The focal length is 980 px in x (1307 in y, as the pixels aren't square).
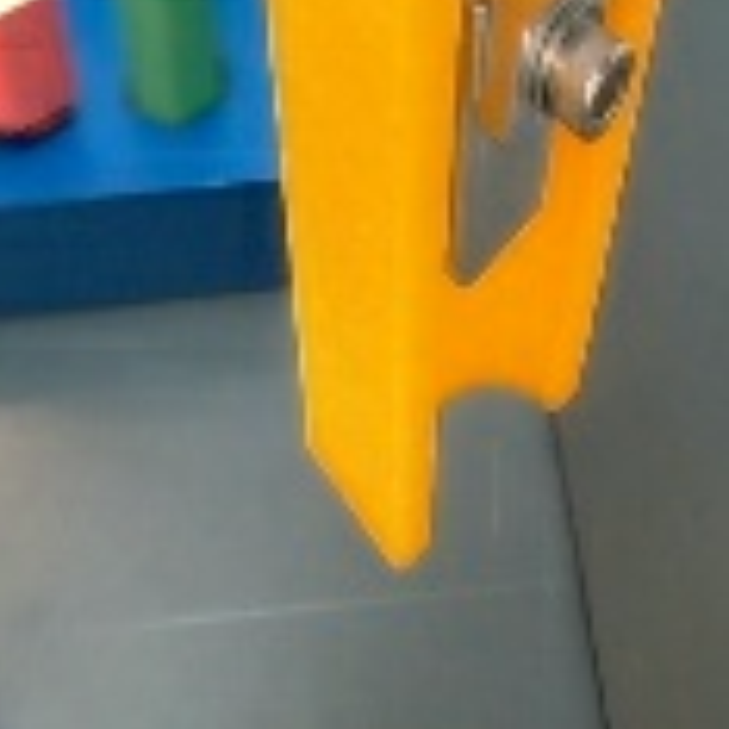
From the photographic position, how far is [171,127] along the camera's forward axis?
0.389m

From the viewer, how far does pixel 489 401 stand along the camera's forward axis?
39.4 cm

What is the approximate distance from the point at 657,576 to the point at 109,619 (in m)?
0.192

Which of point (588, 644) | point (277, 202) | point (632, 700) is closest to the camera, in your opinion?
point (632, 700)

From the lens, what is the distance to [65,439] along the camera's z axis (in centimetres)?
38.2

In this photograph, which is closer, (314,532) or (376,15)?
(376,15)

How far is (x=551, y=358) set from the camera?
185 mm

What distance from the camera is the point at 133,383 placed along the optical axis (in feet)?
1.296

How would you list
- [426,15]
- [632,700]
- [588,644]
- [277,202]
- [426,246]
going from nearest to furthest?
1. [426,15]
2. [426,246]
3. [632,700]
4. [588,644]
5. [277,202]

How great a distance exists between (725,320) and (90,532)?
0.776 ft

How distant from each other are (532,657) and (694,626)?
59 millimetres

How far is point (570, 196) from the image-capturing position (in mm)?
161

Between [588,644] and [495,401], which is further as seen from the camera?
[495,401]

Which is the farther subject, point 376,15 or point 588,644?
point 588,644

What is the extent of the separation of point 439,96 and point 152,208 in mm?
276

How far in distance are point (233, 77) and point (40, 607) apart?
175 millimetres

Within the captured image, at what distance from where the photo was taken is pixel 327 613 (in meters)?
0.352

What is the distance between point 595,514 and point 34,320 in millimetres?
235

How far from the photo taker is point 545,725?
336 mm

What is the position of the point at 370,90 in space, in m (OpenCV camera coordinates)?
(0.001, -0.026, 0.123)

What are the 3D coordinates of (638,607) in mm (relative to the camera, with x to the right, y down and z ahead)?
(93, 62, 331)

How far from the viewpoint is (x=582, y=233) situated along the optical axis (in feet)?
0.547

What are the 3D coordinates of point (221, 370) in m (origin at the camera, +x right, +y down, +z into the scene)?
(-0.058, 0.002, 0.399)
